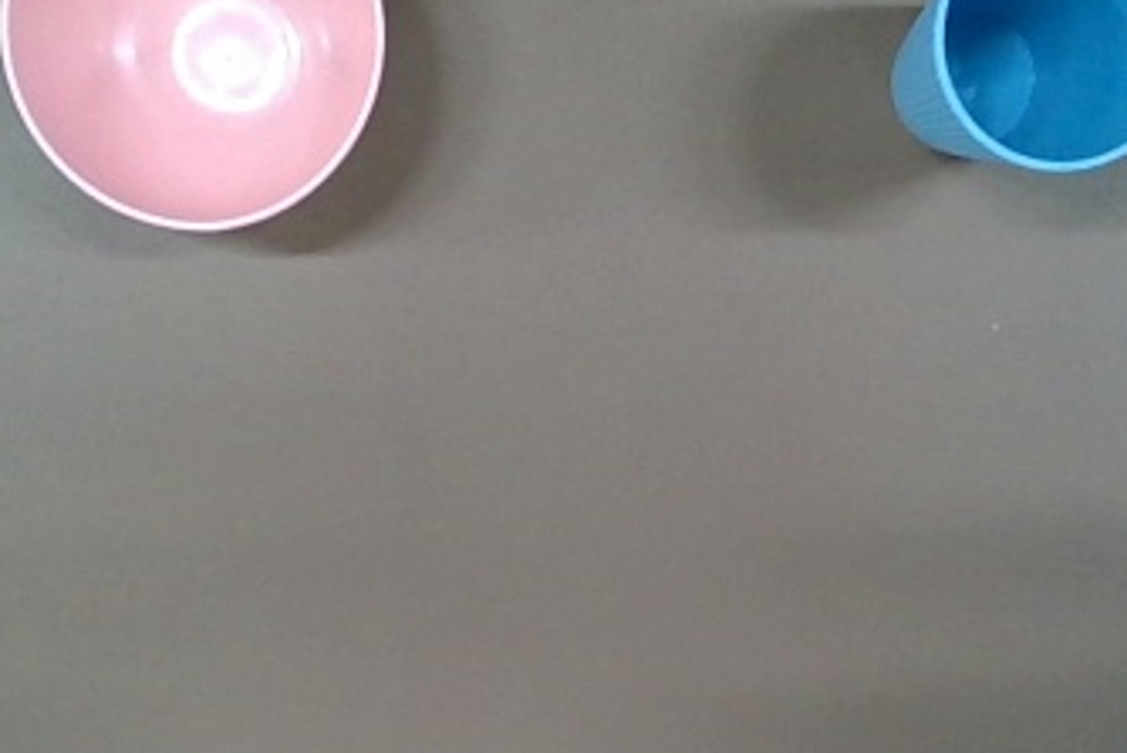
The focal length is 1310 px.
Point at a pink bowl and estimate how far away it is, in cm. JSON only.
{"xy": [194, 8], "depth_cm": 50.0}
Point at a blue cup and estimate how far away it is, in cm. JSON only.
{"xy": [1047, 59], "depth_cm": 48.6}
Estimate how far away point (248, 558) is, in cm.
53.9
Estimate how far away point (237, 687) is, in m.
0.547
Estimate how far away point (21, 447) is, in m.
0.534
